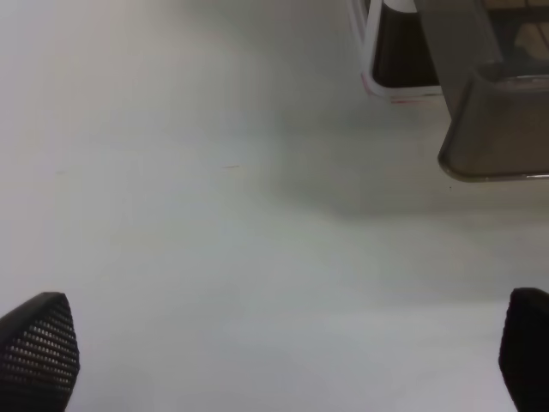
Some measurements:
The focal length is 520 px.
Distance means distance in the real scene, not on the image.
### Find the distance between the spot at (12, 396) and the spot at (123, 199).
7.4 inches

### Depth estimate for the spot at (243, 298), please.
10.0 inches

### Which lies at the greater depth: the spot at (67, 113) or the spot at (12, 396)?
the spot at (67, 113)

